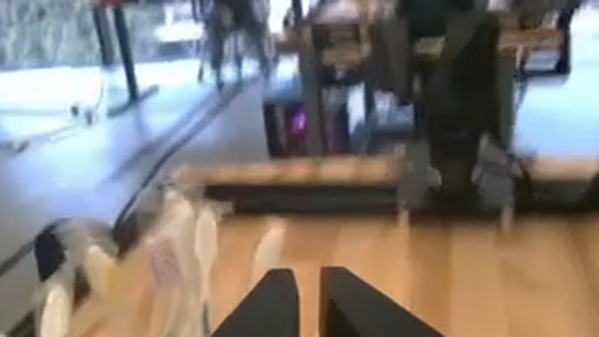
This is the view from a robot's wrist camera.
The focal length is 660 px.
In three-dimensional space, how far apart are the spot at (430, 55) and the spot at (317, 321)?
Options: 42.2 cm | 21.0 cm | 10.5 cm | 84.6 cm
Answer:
42.2 cm
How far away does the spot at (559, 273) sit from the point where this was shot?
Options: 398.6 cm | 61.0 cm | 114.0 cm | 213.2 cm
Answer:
61.0 cm
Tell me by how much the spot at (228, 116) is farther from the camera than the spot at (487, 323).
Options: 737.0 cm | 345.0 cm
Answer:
345.0 cm
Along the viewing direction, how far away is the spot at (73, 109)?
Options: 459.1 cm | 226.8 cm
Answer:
459.1 cm
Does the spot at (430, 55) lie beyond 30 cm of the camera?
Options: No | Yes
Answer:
Yes
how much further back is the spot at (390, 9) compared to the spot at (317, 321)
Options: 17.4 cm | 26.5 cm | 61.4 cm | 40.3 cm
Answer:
40.3 cm
